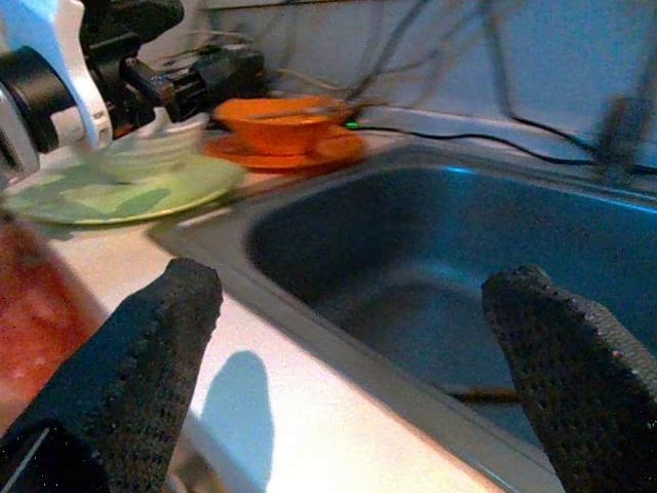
Of the point at 118,347 and the point at 20,34, the one with the larger depth is the point at 20,34.
The straight-line distance between the point at 525,321 and the white counter at pixel 299,412 is 141 mm.
Of the pair the point at 455,184 and the white counter at pixel 299,412, the one farther out is the point at 455,184.
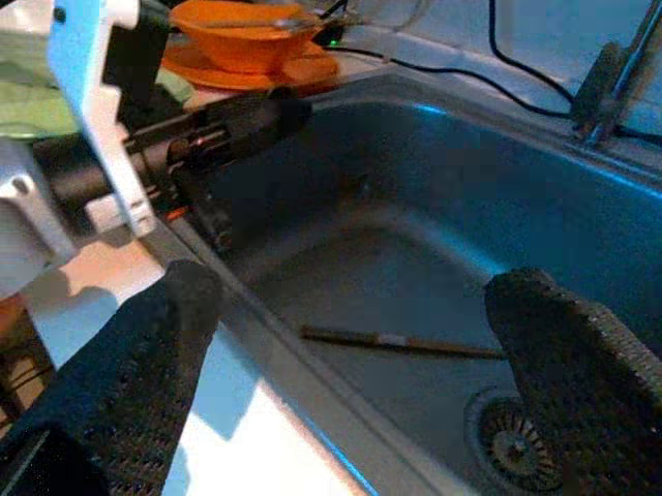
Of the point at 51,219 and the chopstick at pixel 398,343, the one with the larger depth is the chopstick at pixel 398,343.
The straight-line distance between the point at 650,206 and the chopstick at pixel 398,343 is 267 mm.
Of the pair the point at 175,438 and the point at 269,251, the one farther out is the point at 269,251.
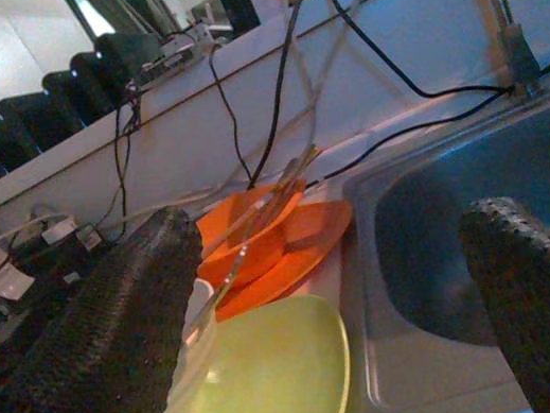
Of the glossy round green plate at pixel 263,386 and the point at 547,380, the one with the larger depth is the glossy round green plate at pixel 263,386.
The straight-line distance between the point at 339,26 and the glossy round green plate at pixel 263,386 is 457 mm.
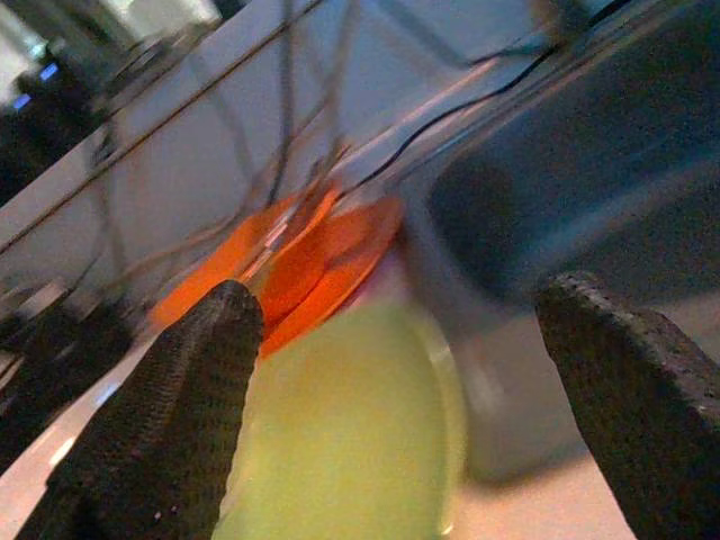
Of the orange plate at pixel 303,263 and the point at 567,218, the one with the larger depth is the point at 567,218.
The straight-line distance between the orange plate at pixel 303,263 and the point at 567,218 is 316 mm.
